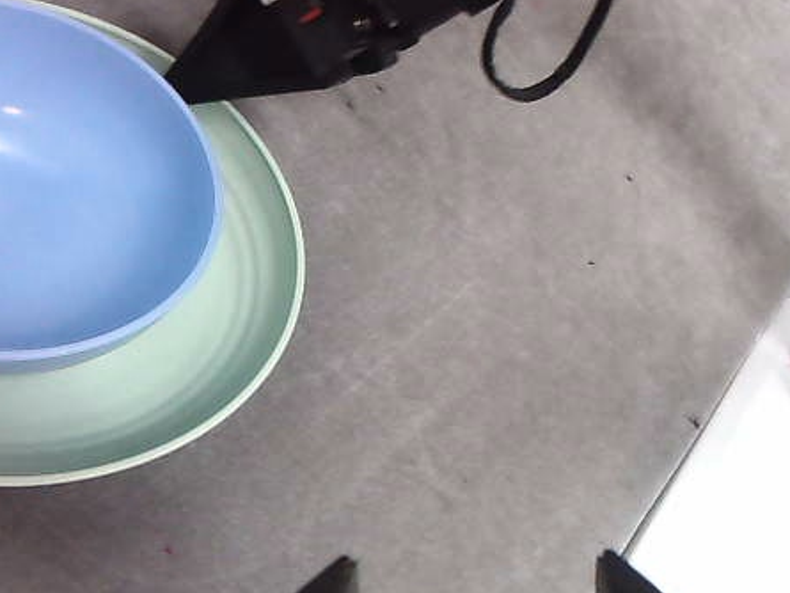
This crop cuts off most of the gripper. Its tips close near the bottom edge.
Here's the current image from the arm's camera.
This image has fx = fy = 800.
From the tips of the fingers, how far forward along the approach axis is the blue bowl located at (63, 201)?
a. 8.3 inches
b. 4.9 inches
a
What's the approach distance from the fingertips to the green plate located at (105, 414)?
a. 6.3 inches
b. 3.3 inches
a
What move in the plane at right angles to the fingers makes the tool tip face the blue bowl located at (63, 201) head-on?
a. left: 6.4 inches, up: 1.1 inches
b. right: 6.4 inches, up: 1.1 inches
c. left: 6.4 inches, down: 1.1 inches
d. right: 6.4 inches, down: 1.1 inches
a
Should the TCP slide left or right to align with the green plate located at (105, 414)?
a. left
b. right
a
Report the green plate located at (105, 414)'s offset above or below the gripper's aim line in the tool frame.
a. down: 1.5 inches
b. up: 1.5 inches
a
